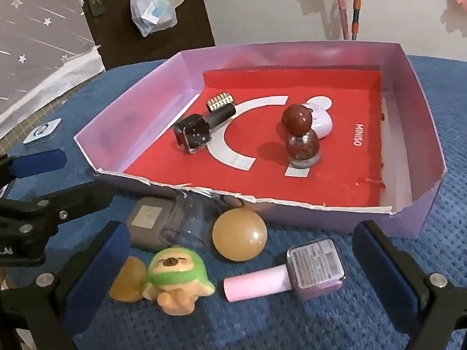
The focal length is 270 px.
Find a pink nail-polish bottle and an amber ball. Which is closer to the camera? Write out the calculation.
Pink nail-polish bottle: at (283, 273), depth ≈ 15.3 cm
Amber ball: at (239, 233), depth ≈ 17.9 cm
Depths: 15.3 < 17.9
Closer to the camera: pink nail-polish bottle
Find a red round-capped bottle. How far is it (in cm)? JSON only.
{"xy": [300, 139], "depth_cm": 23.0}
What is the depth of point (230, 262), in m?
0.18
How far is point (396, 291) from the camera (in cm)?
6.7
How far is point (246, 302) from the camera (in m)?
0.16
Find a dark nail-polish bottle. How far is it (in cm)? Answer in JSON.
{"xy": [202, 128], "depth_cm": 29.3}
